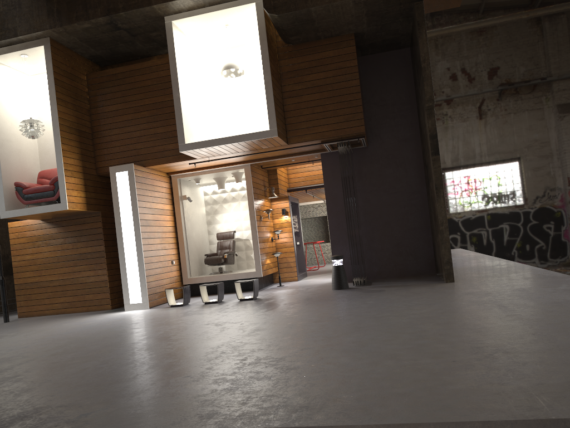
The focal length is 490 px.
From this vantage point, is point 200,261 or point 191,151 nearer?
point 191,151

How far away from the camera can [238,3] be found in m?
9.40

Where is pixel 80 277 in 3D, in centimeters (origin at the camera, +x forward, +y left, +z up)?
(1128, 467, -88)

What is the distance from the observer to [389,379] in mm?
3522

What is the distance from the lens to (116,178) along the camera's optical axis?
34.4 feet

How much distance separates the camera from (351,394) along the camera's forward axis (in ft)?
10.7

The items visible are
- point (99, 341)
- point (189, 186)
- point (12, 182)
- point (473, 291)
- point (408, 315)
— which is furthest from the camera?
point (189, 186)

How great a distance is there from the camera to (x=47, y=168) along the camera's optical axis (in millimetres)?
11422

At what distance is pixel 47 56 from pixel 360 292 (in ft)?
25.8

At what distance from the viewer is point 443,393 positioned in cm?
310

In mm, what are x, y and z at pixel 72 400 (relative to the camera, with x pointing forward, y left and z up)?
(3895, 1678, -1281)

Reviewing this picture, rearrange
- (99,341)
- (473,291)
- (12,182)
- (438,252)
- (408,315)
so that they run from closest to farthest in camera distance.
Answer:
(408,315)
(99,341)
(473,291)
(438,252)
(12,182)

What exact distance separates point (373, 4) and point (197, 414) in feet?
26.0

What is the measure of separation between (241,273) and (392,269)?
350 centimetres

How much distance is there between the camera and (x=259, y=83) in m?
11.1

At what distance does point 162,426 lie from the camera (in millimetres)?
3081

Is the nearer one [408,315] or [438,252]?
[408,315]

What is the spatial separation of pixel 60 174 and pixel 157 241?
2404mm

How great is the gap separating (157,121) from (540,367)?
30.7 feet

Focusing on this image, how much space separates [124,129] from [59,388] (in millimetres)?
7772

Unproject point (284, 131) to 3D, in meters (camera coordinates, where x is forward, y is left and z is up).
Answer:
(10.05, 0.01, 2.19)

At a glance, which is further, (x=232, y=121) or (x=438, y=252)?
(x=232, y=121)

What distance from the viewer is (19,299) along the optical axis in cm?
1159
